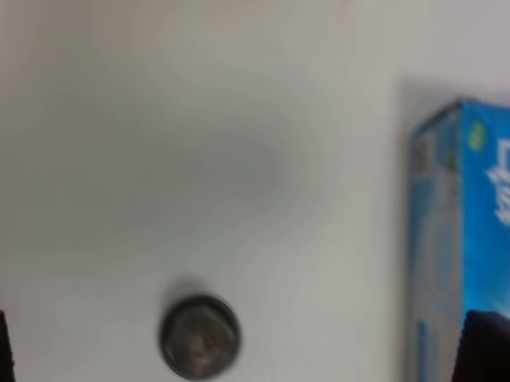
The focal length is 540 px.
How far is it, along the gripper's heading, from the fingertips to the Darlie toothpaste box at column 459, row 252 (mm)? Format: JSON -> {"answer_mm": 75}
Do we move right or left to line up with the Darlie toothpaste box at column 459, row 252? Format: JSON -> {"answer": "right"}
